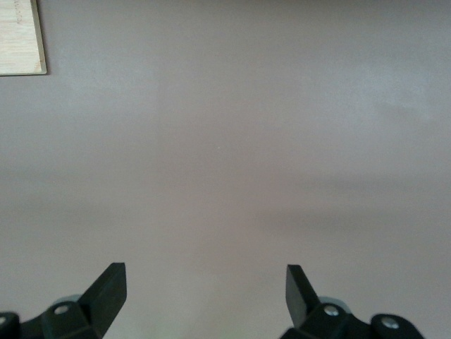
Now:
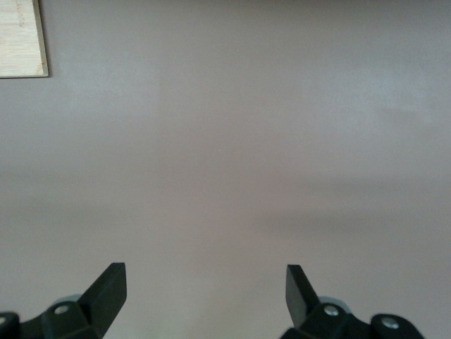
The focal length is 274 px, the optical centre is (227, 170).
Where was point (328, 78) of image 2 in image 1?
[327, 75]
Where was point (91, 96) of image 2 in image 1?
[90, 93]
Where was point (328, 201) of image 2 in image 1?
[328, 198]
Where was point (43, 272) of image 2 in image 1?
[43, 270]
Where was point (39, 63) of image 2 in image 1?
[37, 60]
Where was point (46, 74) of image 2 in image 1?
[44, 71]
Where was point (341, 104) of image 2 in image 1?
[340, 101]
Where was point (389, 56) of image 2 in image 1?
[388, 52]
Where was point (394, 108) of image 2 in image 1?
[394, 104]
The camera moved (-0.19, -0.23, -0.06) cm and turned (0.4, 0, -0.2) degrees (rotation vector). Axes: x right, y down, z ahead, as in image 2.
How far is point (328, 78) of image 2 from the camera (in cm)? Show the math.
Same point in image 1: (327, 75)
Lens distortion: small
With the camera's turn undone = (327, 75) rotated by (-0.4, 0, 0.2) degrees = (327, 77)
Shift in x = 327 - 328 = -1 px, too small to triangulate
Depth by eye: about 55.1 cm
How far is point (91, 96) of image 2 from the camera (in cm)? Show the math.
Same point in image 1: (90, 93)
Lens distortion: small
With the camera's turn undone = (90, 93) rotated by (-0.4, 0, 0.2) degrees = (91, 95)
Shift in y = 95 - 96 = -1 px, too small to triangulate
Depth by eye: about 55.1 cm
